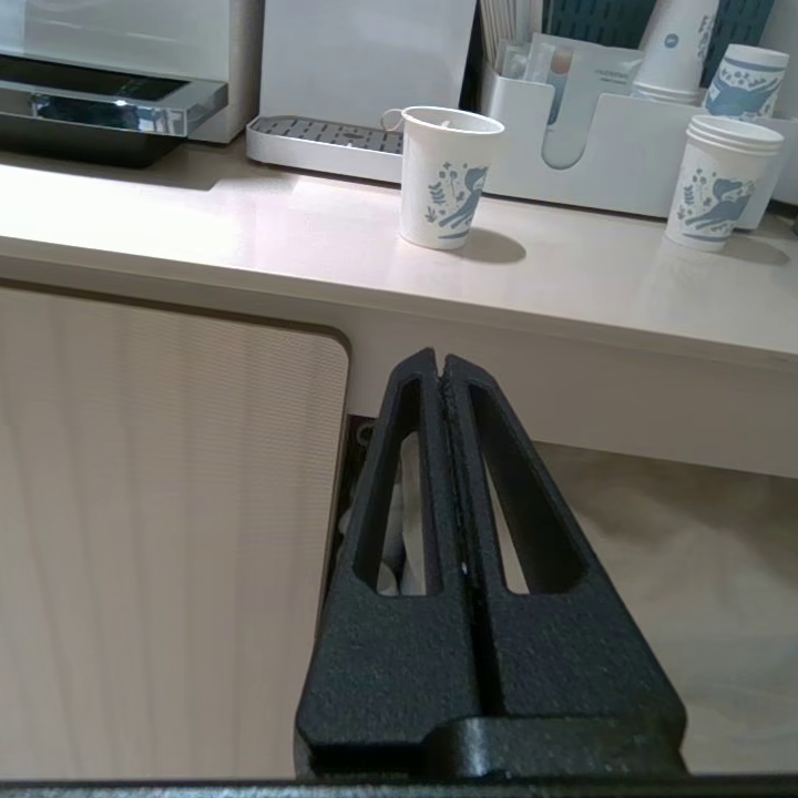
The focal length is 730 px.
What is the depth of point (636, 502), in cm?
78.0
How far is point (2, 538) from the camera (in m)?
0.606
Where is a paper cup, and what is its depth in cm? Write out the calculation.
Location: (744, 90)
Edge pixels: (715, 73), (777, 93)
Apparent span = √((777 - 715)² + (93 - 73)²) = 65 px
Real span ≈ 5.6 cm
Depth = focal length · real span / apparent span = 730 · 5.6 / 65 = 62.9 cm
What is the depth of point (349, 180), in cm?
65.6
